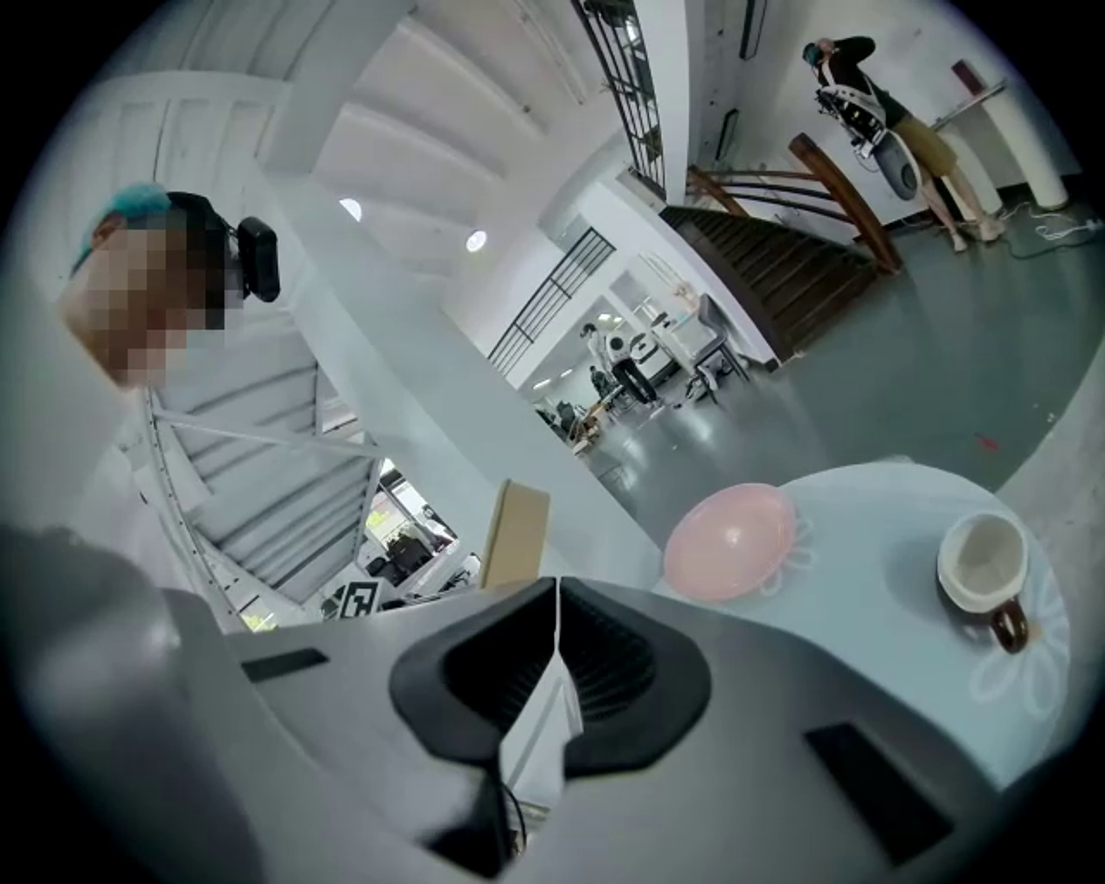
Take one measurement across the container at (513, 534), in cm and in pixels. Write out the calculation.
True size ≈ 4.5 cm
Edges: (489, 532), (544, 543)
Apparent size = √((544 - 489)² + (543 - 532)²) = 56 px
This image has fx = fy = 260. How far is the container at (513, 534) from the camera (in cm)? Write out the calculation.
Distance from the camera = focal length × true size / apparent size = 260 × 4.5 / 56 = 20.9 cm
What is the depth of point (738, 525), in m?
0.421
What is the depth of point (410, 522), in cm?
489.7
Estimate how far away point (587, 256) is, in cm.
513.1
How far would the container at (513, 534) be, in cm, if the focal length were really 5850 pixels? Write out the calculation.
Distance from the camera = focal length × true size / apparent size = 5850 × 4.5 / 56 = 470.1 cm
